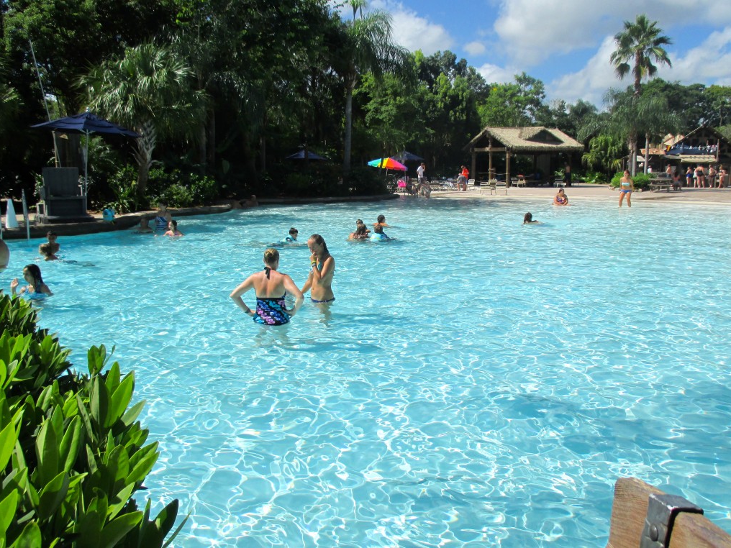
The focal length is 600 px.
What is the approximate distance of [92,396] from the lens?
2287 mm

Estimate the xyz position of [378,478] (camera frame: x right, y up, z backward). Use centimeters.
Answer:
(10, -158, -464)

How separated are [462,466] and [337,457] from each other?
3.35 ft

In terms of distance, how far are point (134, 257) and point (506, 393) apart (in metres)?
10.6

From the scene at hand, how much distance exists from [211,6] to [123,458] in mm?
28089

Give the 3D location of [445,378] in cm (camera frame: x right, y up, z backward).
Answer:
(88, -115, -662)

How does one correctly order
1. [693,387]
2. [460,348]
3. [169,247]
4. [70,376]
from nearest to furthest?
[70,376]
[693,387]
[460,348]
[169,247]

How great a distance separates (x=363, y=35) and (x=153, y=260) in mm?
21515

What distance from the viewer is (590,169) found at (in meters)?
50.0

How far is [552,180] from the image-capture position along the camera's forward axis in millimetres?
46187

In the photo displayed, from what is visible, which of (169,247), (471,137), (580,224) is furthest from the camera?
(471,137)

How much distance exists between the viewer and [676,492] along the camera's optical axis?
447 cm

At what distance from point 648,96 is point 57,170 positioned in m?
41.2

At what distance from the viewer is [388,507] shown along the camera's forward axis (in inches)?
169

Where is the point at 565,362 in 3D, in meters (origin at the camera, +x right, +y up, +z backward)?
(2.34, -1.04, -7.06)

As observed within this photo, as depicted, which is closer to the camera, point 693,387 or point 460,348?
point 693,387

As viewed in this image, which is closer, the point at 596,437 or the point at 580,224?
the point at 596,437

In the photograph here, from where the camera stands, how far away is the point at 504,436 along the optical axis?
209 inches

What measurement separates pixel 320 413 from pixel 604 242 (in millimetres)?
13117

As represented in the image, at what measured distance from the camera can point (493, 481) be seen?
461 cm

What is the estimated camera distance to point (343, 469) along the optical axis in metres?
4.77

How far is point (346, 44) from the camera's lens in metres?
30.8

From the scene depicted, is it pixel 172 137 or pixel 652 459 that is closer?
pixel 652 459
